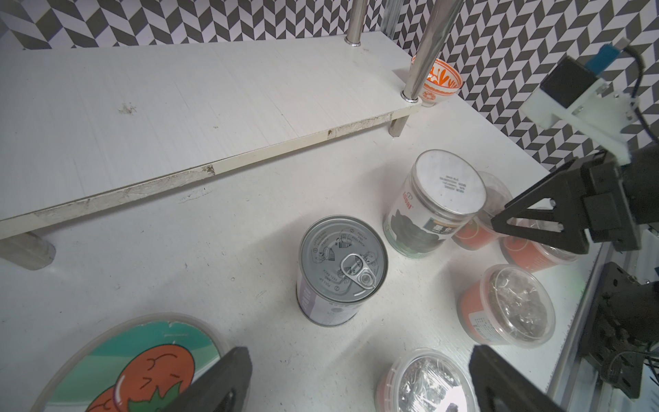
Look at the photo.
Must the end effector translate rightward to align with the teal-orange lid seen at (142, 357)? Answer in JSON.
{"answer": false}
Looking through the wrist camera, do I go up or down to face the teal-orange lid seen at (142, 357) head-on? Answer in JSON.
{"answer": "down"}
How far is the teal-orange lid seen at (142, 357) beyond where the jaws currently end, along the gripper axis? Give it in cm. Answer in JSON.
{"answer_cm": 1.7}
